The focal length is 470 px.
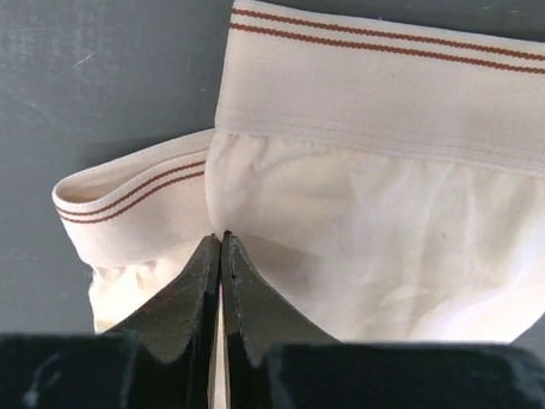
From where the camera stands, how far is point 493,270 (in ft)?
0.51

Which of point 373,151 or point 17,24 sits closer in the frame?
point 17,24

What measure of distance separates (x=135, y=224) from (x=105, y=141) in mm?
28

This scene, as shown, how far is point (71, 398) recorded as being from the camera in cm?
3.1

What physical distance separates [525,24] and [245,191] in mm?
93

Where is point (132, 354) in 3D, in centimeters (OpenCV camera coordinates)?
(-1.0, 1.1, 3.3)

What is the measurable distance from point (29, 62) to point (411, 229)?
125mm

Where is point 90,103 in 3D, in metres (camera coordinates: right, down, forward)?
(-0.053, -0.029, 0.130)

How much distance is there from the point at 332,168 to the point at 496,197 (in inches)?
1.98

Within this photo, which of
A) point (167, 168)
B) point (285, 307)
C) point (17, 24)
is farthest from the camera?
point (167, 168)

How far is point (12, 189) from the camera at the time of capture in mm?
142

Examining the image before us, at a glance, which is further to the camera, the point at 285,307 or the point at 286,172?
the point at 286,172

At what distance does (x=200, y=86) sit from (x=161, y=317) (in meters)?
0.07

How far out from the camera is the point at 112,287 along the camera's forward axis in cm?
16.7

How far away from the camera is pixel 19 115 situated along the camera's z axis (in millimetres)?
129

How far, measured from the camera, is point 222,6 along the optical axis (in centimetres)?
12.0

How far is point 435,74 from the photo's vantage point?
5.28 inches

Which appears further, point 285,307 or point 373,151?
point 373,151

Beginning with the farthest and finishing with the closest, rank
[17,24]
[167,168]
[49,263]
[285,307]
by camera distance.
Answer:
[49,263], [167,168], [17,24], [285,307]

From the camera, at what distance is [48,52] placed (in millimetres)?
120

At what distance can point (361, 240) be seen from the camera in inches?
6.11

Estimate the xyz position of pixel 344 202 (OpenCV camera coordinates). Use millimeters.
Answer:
(22, -1, 150)

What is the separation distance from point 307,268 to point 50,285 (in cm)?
9.4
